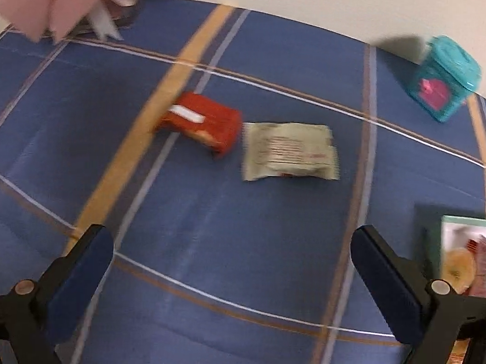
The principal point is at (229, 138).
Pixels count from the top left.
[request] What translation vector, in inches, points from the camera to the pale wrapper? Axes: x right, y down, z forward.
[reply] 2.2, 0.2, 10.1
[request] Provide the 3D position vector of the red snack pack in the camera's frame, axes x right, y down, z forward, in inches.
[reply] -1.0, -0.8, 10.3
